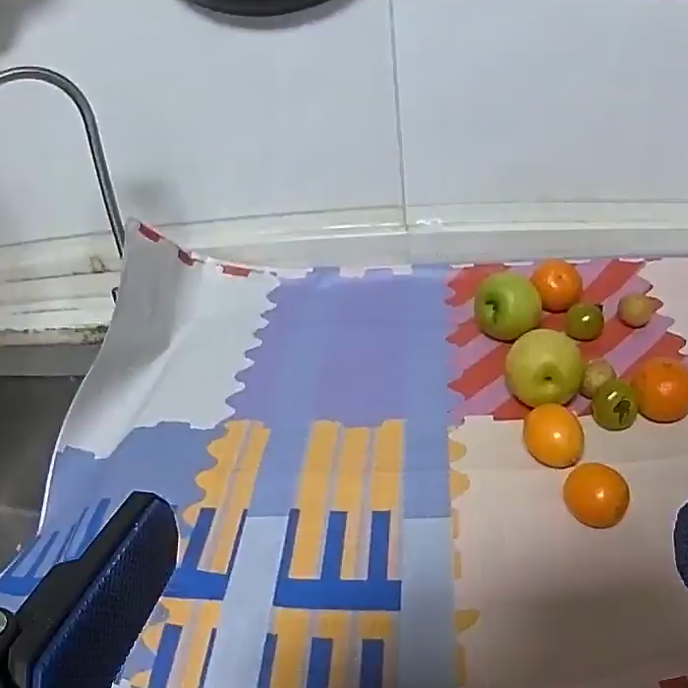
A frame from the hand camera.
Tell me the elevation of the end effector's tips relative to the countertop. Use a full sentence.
The fingertips are 0.151 meters off the countertop.
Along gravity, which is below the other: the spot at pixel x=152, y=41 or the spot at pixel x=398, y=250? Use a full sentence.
The one that's lower is the spot at pixel x=398, y=250.
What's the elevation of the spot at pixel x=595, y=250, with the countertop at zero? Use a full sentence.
Relative to the countertop, the height of the spot at pixel x=595, y=250 is 0.021 meters.
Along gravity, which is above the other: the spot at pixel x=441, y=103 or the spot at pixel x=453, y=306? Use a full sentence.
The one that's higher is the spot at pixel x=441, y=103.
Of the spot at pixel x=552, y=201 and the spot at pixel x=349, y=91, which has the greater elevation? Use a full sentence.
Of the spot at pixel x=552, y=201 and the spot at pixel x=349, y=91, the spot at pixel x=349, y=91 is higher.
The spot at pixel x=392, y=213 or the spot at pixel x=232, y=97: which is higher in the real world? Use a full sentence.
Of the spot at pixel x=392, y=213 and the spot at pixel x=232, y=97, the spot at pixel x=232, y=97 is higher.
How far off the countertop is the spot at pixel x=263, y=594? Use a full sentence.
Measured up from the countertop, the spot at pixel x=263, y=594 is at 0.000 meters.
